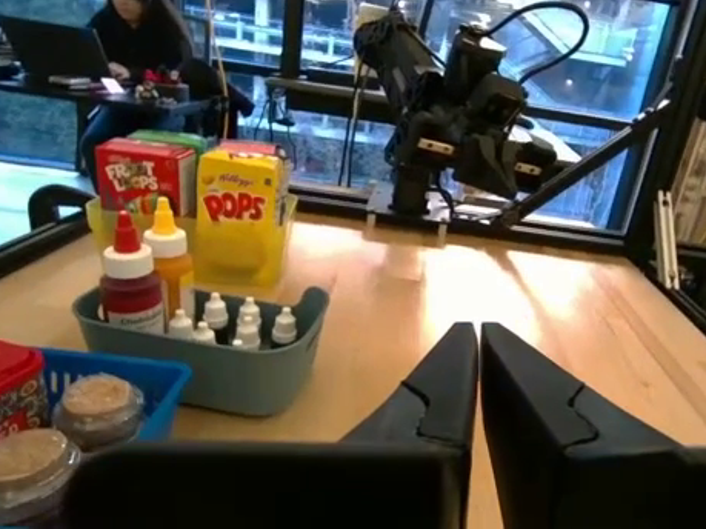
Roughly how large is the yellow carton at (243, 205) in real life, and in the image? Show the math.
Actual size ≈ 13.2 cm
Endpoints: (239, 284), (246, 152)
Apparent size = √((246 - 239)² + (284 - 152)²) = 132 px
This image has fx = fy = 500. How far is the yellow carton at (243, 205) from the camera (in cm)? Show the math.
Depth = focal length · actual size / apparent size = 500 · 13.2 / 132 = 50.0 cm
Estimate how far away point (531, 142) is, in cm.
60.4
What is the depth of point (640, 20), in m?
3.419
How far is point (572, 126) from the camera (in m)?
3.580
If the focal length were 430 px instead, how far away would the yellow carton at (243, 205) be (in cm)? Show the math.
Depth = focal length · actual size / apparent size = 430 · 13.2 / 132 = 43.0 cm
